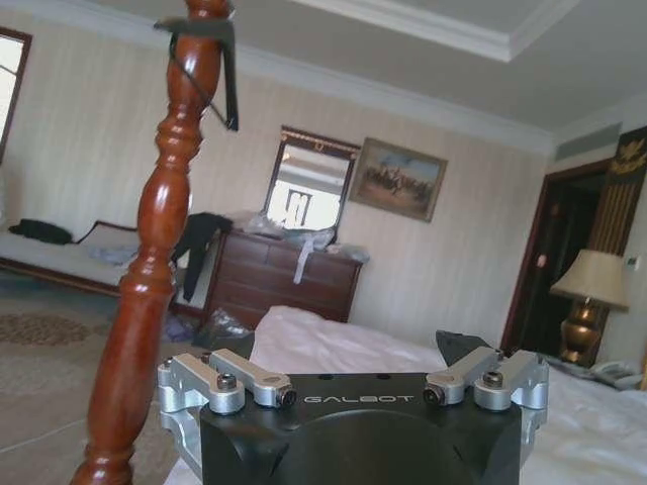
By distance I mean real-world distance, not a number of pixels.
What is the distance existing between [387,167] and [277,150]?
3.396 feet

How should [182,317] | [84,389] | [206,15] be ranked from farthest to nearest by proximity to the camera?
1. [182,317]
2. [84,389]
3. [206,15]

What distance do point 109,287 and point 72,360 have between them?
0.812 metres

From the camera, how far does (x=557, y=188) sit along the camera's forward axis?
3.673 m

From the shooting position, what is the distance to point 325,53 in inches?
130.64

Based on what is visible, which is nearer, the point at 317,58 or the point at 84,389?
the point at 84,389

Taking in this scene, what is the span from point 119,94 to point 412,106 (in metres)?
2.692

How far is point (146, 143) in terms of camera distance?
360.6 cm

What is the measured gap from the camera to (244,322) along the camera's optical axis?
3208 mm

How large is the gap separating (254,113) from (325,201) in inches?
40.92

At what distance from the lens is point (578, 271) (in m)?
2.509

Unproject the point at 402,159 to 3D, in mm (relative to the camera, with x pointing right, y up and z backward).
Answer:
(722, 829, -3733)

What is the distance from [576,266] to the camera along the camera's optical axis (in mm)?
2545

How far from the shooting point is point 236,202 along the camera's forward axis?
3666 millimetres

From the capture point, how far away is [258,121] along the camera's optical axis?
366.2 centimetres

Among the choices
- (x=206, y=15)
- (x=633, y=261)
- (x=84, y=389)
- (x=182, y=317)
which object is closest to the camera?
(x=206, y=15)

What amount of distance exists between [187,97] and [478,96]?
3367 millimetres

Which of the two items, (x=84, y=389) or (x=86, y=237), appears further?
(x=86, y=237)

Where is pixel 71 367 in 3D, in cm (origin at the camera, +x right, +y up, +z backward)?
(-133.6, -62.9, -207.2)

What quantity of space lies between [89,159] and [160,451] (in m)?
2.969

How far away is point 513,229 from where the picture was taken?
3824 mm

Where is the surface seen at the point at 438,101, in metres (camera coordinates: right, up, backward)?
(1.056, 1.373, -3.730)

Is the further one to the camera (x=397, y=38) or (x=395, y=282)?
(x=395, y=282)
